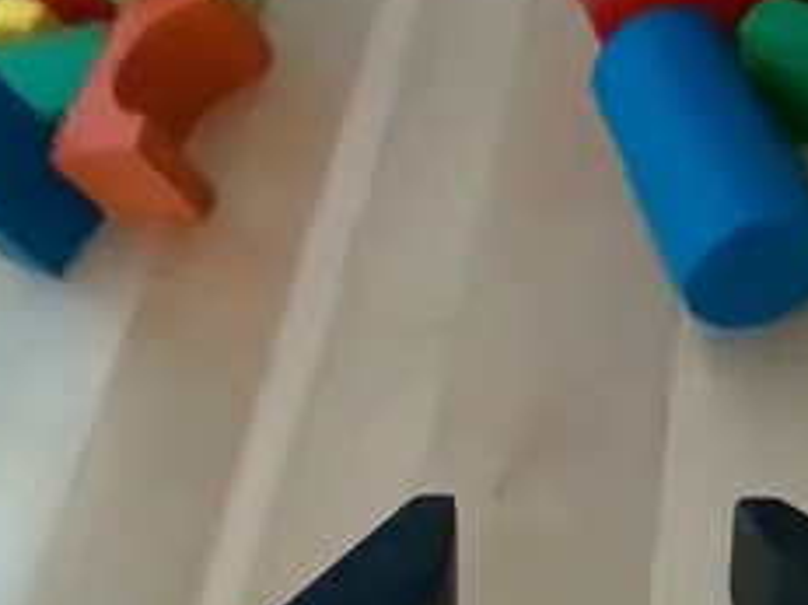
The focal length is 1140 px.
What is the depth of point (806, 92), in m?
0.213
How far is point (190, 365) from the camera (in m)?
0.266
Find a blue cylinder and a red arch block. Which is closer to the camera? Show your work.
Blue cylinder: pixel (746, 236), depth ≈ 19.2 cm
Red arch block: pixel (187, 43), depth ≈ 30.1 cm
Depths: 19.2 < 30.1
Closer to the camera: blue cylinder
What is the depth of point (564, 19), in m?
0.276
